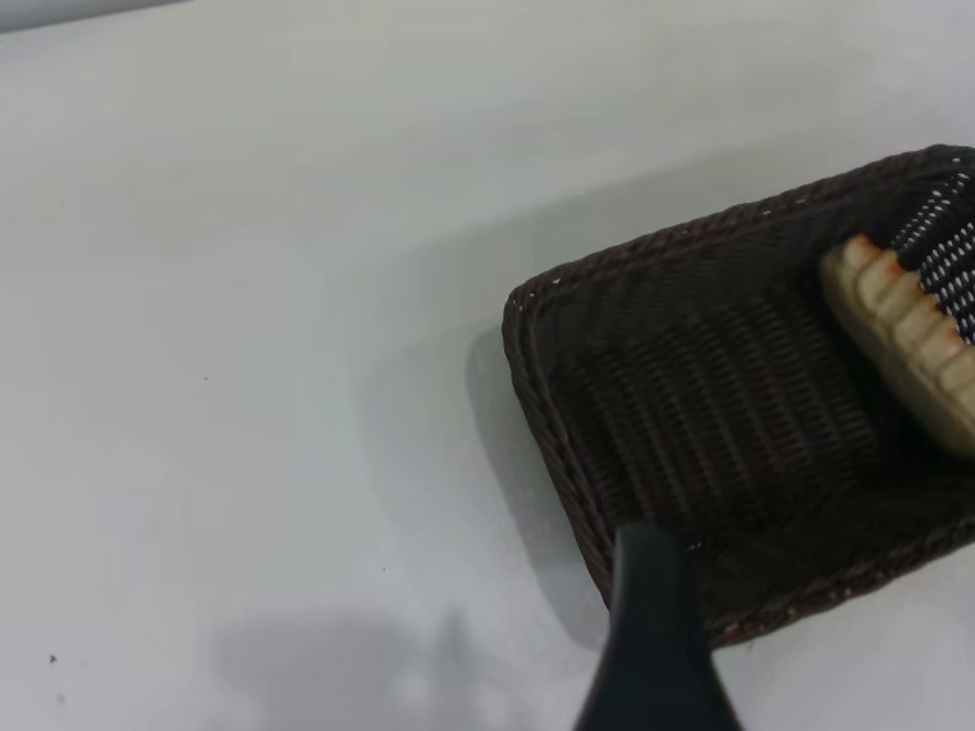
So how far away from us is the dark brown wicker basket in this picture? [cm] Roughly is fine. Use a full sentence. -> The distance from the camera to the dark brown wicker basket comes out to 55 centimeters.
